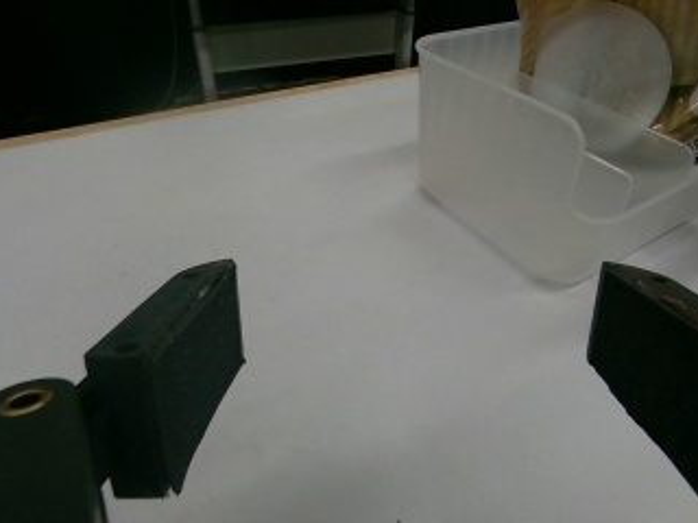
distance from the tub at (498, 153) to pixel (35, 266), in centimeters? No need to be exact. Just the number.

25

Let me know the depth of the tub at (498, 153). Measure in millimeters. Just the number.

233

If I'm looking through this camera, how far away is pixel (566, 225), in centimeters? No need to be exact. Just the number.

22

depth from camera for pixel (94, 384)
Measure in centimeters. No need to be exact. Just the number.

7

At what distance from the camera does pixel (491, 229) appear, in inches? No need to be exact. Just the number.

10

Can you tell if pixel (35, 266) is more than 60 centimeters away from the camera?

Nope.

